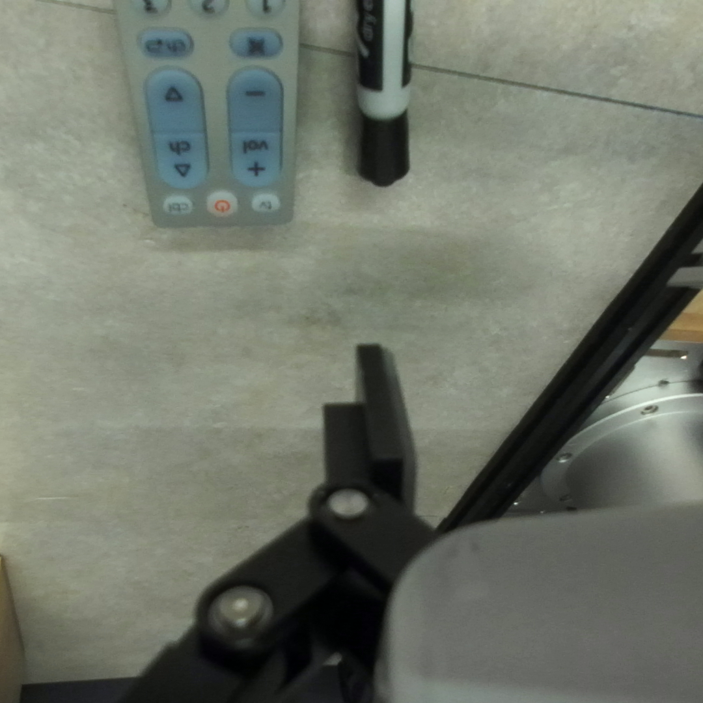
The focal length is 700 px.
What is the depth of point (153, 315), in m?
0.292
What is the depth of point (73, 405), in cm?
33.2
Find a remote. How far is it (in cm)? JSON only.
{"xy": [215, 132], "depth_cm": 20.6}
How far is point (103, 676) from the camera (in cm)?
63.8
